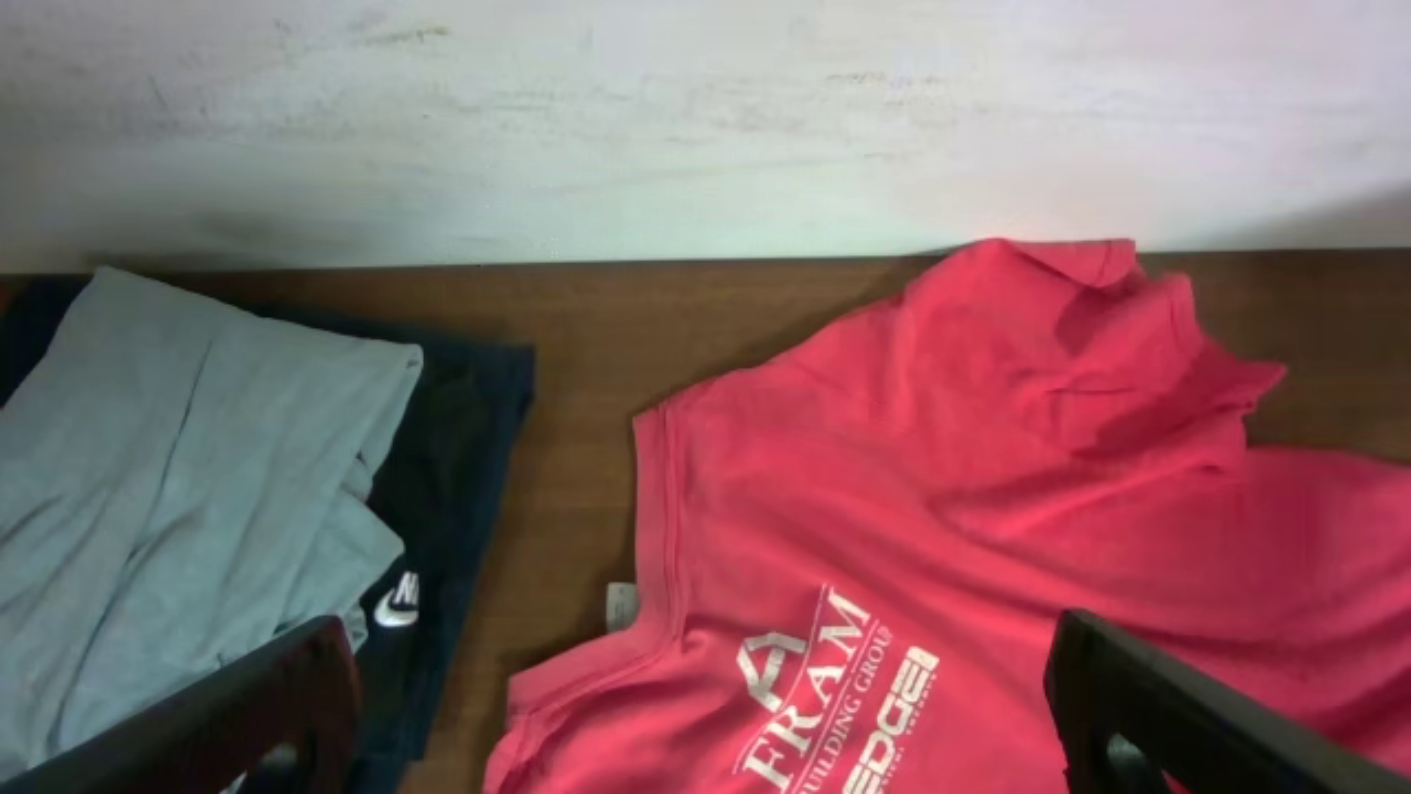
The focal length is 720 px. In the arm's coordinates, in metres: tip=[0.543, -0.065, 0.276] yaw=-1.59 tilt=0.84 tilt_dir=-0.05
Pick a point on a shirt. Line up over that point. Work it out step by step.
Shirt: at (977, 466)
Where the gripper would land: (684, 674)
Error right in the picture ~ 0.161 m
Error up in the picture ~ 0.109 m
Picture right, in the arm's axes = (cos(yaw), sin(yaw)) = (cos(-1.59), sin(-1.59)) = (-0.019, -1.000)
Picture up, in the arm's axes = (-sin(yaw), cos(yaw)) = (1.000, -0.019)
Move = error right * picture right + error up * picture up = 0.161 * (-0.019, -1.000) + 0.109 * (1.000, -0.019) = (0.106, -0.163) m
Goal = tip + move = (0.543, -0.065) + (0.106, -0.163) = (0.649, -0.228) m
Length of the move = sqrt(0.106**2 + (-0.163)**2) = 0.194 m
Already lined up (within 0.02 m)? 0.194 >= 0.02, so no
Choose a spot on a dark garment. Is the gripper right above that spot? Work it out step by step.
Dark garment: at (437, 484)
Where the gripper would land: (684, 674)
Error right in the picture ~ -0.120 m
Error up in the picture ~ 0.083 m
Picture right, in the arm's axes = (cos(yaw), sin(yaw)) = (cos(-1.59), sin(-1.59)) = (-0.019, -1.000)
Picture up, in the arm's axes = (-sin(yaw), cos(yaw)) = (1.000, -0.019)
Move = error right * picture right + error up * picture up = -0.120 * (-0.019, -1.000) + 0.083 * (1.000, -0.019) = (0.085, 0.118) m
Goal = tip + move = (0.543, -0.065) + (0.085, 0.118) = (0.628, 0.053) m
Length of the move = sqrt(0.085**2 + 0.118**2) = 0.145 m
Lined up (within 0.02 m)? 0.145 >= 0.02, so no
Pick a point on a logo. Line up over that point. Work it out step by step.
Logo: at (393, 614)
Where the gripper would land: (684, 674)
Error right in the picture ~ -0.131 m
Error up in the picture ~ 0.022 m
Picture right, in the arm's axes = (cos(yaw), sin(yaw)) = (cos(-1.59), sin(-1.59)) = (-0.019, -1.000)
Picture up, in the arm's axes = (-sin(yaw), cos(yaw)) = (1.000, -0.019)
Move = error right * picture right + error up * picture up = -0.131 * (-0.019, -1.000) + 0.022 * (1.000, -0.019) = (0.024, 0.131) m
Goal = tip + move = (0.543, -0.065) + (0.024, 0.131) = (0.567, 0.066) m
Length of the move = sqrt(0.024**2 + 0.131**2) = 0.133 m
Already lined up (within 0.02 m)? 0.133 >= 0.02, so no
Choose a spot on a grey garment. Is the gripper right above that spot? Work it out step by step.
Grey garment: at (199, 420)
Where the gripper would land: (684, 674)
Error right in the picture ~ -0.209 m
Error up in the picture ~ 0.097 m
Picture right, in the arm's axes = (cos(yaw), sin(yaw)) = (cos(-1.59), sin(-1.59)) = (-0.019, -1.000)
Picture up, in the arm's axes = (-sin(yaw), cos(yaw)) = (1.000, -0.019)
Move = error right * picture right + error up * picture up = -0.209 * (-0.019, -1.000) + 0.097 * (1.000, -0.019) = (0.101, 0.207) m
Goal = tip + move = (0.543, -0.065) + (0.101, 0.207) = (0.644, 0.142) m
Length of the move = sqrt(0.101**2 + 0.207**2) = 0.230 m
Lined up (within 0.02 m)? 0.230 >= 0.02, so no
